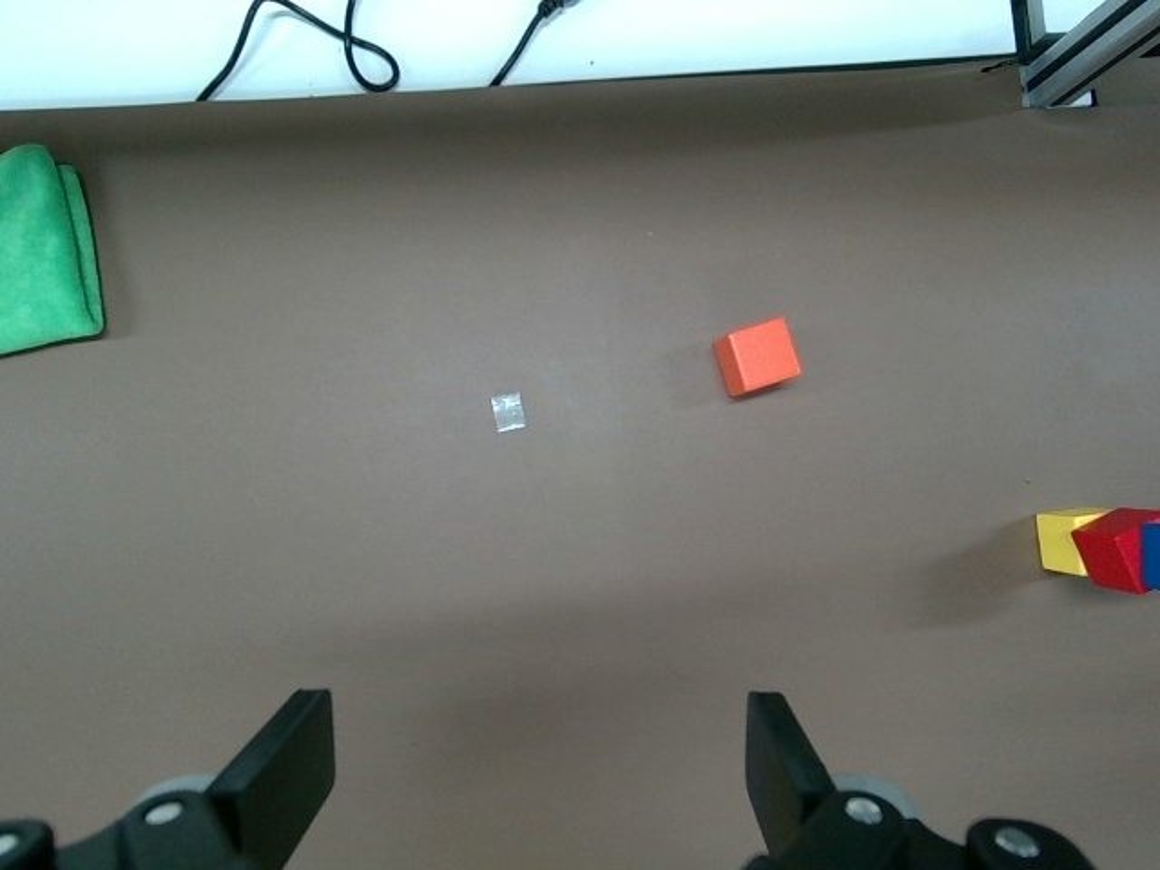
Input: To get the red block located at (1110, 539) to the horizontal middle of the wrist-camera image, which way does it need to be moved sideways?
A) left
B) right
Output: A)
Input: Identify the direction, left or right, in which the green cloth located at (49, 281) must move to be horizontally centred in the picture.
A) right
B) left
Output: A)
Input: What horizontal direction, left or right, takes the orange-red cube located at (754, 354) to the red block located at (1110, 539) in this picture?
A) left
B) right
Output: B)
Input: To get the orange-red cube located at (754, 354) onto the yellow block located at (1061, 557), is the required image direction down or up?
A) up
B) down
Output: B)
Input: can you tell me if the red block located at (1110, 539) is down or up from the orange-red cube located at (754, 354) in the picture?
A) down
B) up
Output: A)
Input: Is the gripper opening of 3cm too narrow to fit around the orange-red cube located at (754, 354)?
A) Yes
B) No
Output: A)
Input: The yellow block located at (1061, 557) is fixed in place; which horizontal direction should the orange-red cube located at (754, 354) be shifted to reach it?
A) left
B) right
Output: B)
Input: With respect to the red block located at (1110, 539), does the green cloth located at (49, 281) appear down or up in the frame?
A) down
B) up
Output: B)
